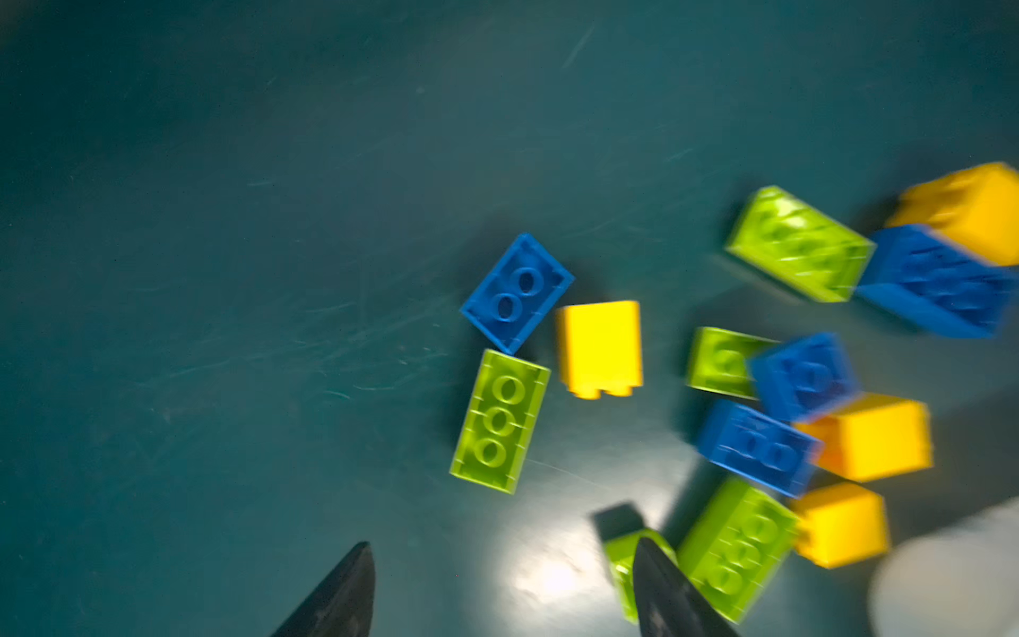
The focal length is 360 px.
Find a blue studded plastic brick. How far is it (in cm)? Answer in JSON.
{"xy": [525, 284], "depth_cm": 18.3}
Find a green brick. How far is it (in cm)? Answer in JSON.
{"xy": [797, 244], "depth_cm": 18.8}
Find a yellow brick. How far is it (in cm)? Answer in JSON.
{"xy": [599, 328], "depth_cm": 17.1}
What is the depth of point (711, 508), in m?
0.204
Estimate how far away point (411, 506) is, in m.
0.206
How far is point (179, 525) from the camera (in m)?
0.204
